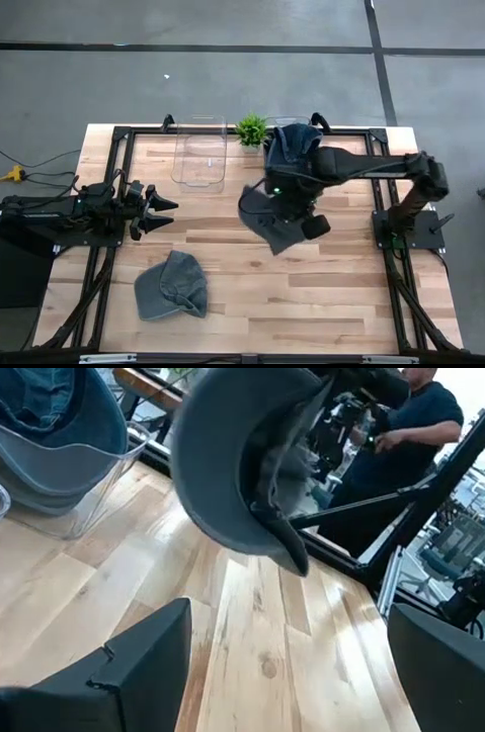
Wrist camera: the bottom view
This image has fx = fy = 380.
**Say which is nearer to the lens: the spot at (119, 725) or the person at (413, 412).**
the spot at (119, 725)

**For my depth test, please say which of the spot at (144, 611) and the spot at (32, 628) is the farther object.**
the spot at (144, 611)

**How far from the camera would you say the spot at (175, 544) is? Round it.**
about 21 inches

